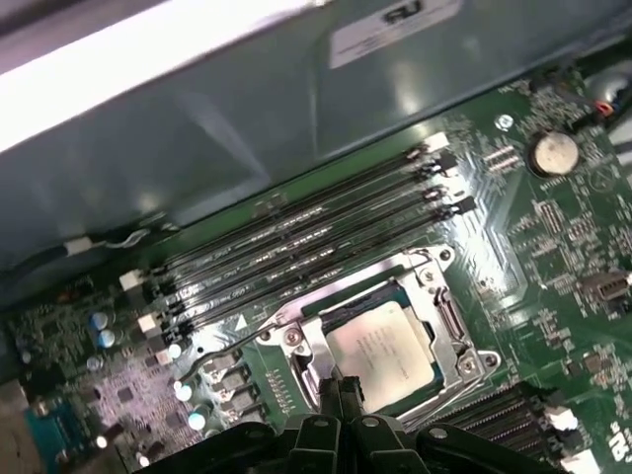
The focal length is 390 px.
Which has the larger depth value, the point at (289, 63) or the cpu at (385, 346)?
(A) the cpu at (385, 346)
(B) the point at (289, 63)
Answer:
(A)
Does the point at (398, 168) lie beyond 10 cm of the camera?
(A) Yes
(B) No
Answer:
(A)
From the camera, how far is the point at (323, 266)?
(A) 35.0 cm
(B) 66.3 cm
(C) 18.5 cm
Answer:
(C)
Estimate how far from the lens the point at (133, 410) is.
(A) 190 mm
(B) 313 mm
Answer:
(A)
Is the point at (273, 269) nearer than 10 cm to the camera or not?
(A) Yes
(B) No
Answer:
(B)
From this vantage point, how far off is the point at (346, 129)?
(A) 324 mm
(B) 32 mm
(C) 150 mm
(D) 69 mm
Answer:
(C)
